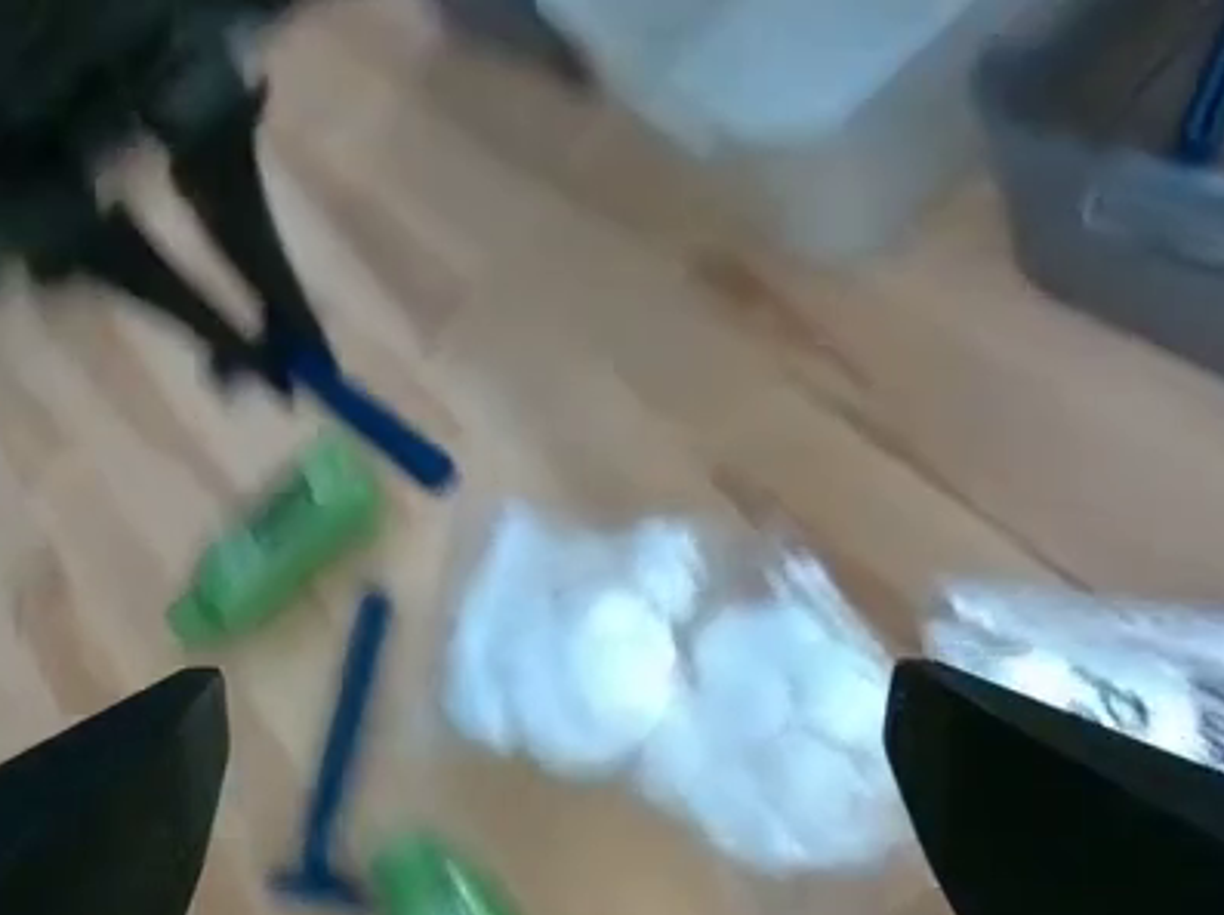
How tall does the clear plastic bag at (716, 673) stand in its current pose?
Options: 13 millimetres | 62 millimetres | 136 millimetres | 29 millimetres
29 millimetres
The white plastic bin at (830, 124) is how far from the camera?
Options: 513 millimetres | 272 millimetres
272 millimetres
